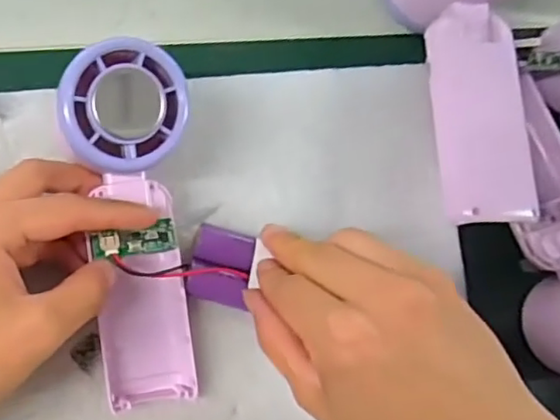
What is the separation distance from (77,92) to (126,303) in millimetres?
102

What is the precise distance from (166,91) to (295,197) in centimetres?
10.0

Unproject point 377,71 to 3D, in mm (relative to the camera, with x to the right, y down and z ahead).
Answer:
(45, -71, 341)

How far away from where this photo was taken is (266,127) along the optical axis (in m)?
0.323

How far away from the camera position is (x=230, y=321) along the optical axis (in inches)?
11.92

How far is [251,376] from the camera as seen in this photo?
0.995 ft

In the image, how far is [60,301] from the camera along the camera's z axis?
224mm

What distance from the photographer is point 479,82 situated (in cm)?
33.5

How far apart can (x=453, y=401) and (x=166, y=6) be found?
0.797ft

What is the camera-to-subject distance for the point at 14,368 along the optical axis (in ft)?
0.692

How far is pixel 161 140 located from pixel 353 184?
0.121 m

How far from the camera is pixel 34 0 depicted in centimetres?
30.7

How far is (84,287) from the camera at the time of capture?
23.6 centimetres

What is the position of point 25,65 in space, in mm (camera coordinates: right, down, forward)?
(-135, -78, 301)

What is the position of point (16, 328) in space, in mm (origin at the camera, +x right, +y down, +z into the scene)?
(-99, 45, 210)

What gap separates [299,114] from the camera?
330mm
